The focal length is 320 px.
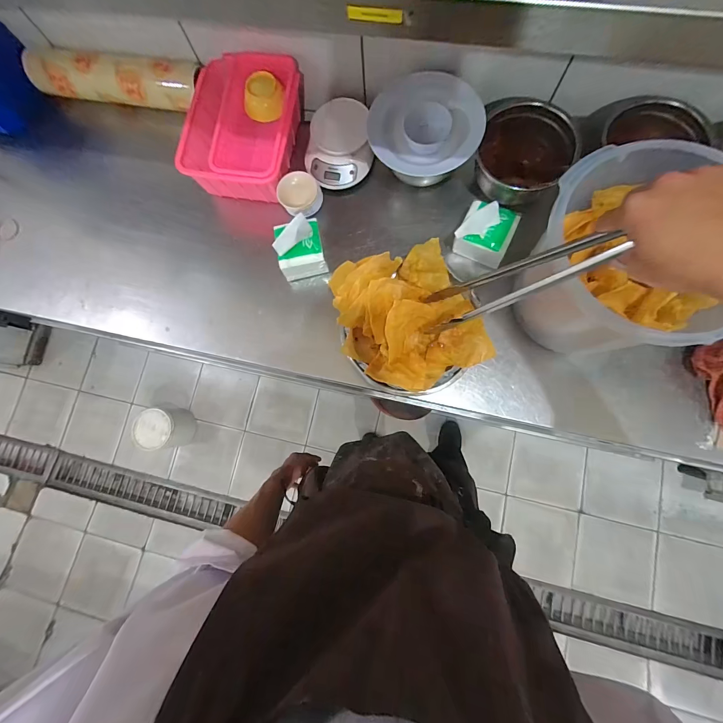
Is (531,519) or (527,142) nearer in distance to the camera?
(527,142)

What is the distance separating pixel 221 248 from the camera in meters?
0.78

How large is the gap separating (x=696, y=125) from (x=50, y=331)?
247.9 centimetres

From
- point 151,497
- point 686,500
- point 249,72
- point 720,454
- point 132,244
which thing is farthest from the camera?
point 151,497

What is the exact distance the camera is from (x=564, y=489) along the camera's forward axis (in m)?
1.38

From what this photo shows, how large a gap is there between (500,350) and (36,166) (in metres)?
1.34

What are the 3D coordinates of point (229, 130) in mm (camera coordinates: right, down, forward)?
(-277, -485, 680)

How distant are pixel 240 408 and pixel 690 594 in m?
2.04

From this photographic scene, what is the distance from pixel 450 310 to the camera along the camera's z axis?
23.58 inches

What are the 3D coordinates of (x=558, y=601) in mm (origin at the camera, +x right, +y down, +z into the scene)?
(807, 983, 1328)

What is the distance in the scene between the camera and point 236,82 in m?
0.70

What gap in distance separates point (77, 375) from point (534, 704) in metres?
2.12

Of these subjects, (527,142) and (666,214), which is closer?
(666,214)

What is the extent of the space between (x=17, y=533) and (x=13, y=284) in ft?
4.81

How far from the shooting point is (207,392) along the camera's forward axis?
1591mm

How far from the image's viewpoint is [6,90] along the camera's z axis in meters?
0.83

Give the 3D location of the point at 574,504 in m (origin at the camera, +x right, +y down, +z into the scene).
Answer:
(0.894, 0.603, 1.364)

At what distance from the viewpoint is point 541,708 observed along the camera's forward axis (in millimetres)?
183

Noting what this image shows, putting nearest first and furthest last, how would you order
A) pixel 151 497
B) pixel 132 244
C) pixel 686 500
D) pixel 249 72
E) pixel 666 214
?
1. pixel 666 214
2. pixel 249 72
3. pixel 132 244
4. pixel 686 500
5. pixel 151 497

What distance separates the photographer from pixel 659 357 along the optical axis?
2.089ft

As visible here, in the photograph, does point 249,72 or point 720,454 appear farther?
point 249,72

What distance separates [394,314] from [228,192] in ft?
1.62

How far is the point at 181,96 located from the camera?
0.81m
